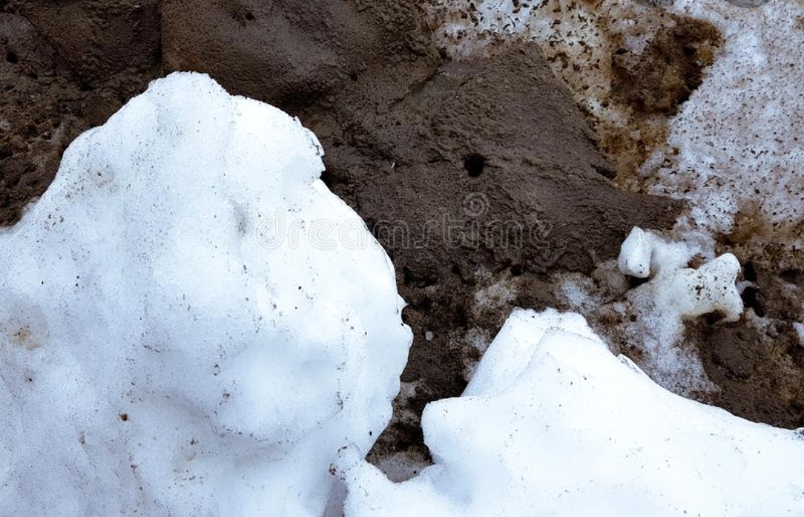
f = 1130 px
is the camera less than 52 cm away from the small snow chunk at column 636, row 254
No
